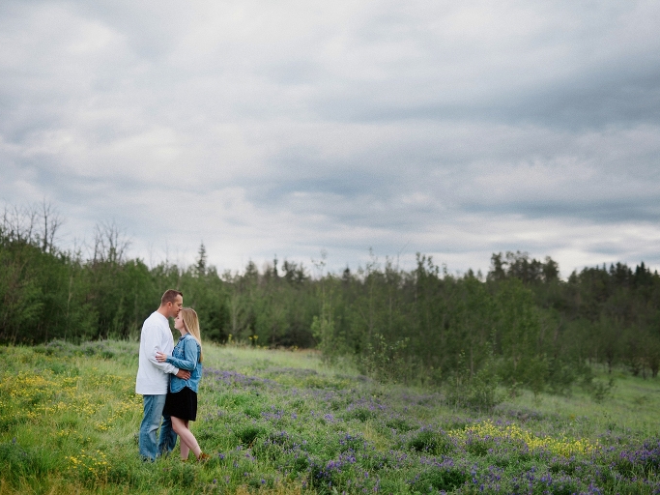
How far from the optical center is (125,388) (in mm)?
11075

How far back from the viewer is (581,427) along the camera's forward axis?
12154 mm

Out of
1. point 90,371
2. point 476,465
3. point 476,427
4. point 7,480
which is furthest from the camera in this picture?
point 90,371

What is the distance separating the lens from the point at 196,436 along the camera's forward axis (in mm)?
7960

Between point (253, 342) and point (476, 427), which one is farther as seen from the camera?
point (253, 342)

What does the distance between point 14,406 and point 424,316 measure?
43.5ft

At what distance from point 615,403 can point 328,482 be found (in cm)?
2373

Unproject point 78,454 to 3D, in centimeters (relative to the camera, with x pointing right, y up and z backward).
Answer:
(-352, -291, -662)

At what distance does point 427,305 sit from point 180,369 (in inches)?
496

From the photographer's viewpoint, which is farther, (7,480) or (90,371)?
(90,371)

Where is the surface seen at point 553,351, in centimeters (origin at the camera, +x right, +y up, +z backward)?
(1276, -595, -2658)

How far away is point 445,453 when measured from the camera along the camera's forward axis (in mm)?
8108

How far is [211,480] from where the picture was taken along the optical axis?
6.25m

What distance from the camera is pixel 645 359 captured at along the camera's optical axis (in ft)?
119

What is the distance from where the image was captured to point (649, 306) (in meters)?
57.2

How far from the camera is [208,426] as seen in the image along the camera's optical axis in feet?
27.4

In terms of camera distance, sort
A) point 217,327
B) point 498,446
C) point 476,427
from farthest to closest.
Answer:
point 217,327
point 476,427
point 498,446

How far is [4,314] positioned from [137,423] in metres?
13.9

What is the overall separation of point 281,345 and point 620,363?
29.2 meters

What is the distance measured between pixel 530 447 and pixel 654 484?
2.42 m

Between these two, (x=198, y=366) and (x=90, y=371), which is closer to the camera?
(x=198, y=366)

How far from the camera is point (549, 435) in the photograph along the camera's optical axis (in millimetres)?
10398

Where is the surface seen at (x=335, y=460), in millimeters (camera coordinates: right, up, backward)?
(86, -3132, -6876)
